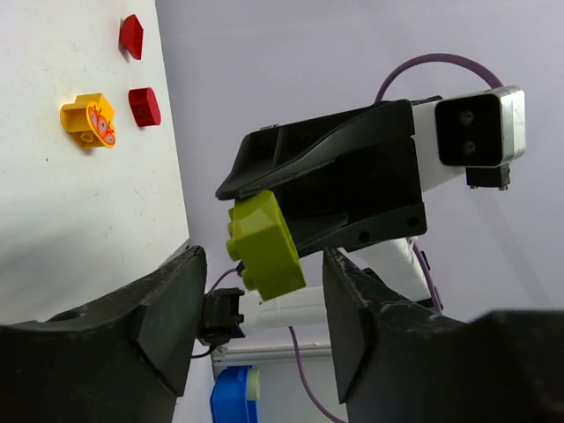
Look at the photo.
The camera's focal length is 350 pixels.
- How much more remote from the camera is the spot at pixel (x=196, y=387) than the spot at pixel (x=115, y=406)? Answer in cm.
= 71.2
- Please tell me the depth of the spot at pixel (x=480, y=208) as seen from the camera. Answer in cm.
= 80.9
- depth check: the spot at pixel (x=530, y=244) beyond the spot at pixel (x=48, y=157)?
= Yes.
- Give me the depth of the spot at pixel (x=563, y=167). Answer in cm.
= 78.1
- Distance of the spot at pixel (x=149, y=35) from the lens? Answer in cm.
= 66.0
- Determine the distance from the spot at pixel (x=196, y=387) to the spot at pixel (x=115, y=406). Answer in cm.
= 80.8
